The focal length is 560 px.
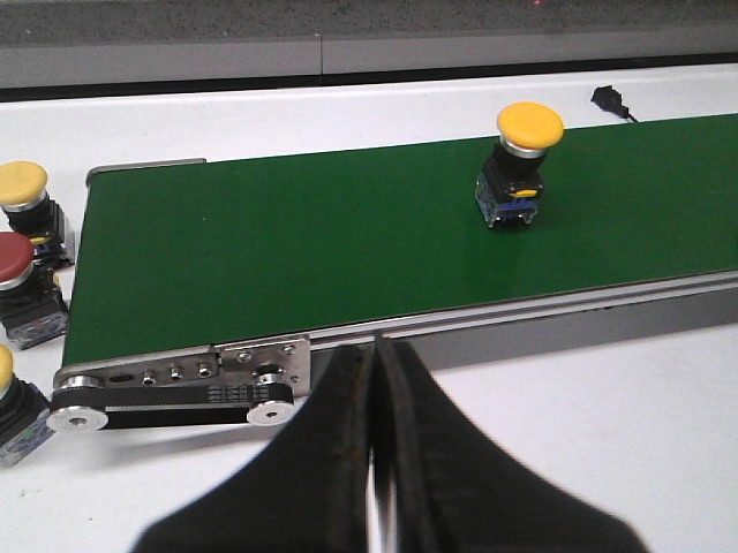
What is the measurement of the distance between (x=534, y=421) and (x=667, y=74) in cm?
46.9

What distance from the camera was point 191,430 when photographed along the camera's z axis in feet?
1.14

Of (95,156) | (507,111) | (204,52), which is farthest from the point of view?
(204,52)

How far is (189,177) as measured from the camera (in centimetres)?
38.9

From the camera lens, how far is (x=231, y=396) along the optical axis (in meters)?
0.31

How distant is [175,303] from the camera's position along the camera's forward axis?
0.32 m

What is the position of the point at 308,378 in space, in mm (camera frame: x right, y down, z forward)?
(-38, 79, 348)

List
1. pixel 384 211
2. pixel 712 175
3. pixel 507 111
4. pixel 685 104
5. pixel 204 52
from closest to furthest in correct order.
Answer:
pixel 507 111, pixel 384 211, pixel 712 175, pixel 204 52, pixel 685 104

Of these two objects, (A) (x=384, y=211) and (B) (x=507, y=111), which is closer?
(B) (x=507, y=111)

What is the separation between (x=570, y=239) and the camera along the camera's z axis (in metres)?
0.37

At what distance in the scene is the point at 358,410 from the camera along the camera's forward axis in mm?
91

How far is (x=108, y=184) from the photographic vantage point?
1.247ft

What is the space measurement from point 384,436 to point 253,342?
21.8 centimetres

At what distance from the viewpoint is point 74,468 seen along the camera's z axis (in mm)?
330

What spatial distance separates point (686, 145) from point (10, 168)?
1.604 feet

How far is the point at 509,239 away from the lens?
0.37 m

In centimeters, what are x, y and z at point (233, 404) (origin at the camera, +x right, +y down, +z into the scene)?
(-7.5, 8.4, 31.1)

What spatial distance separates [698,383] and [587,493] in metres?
0.12

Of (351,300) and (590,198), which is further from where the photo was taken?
(590,198)

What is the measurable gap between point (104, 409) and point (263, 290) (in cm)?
10.1

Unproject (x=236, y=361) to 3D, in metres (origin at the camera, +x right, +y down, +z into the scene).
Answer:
(-0.074, 0.061, 0.314)

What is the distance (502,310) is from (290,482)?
0.28 metres

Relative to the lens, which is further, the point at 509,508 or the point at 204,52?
the point at 204,52
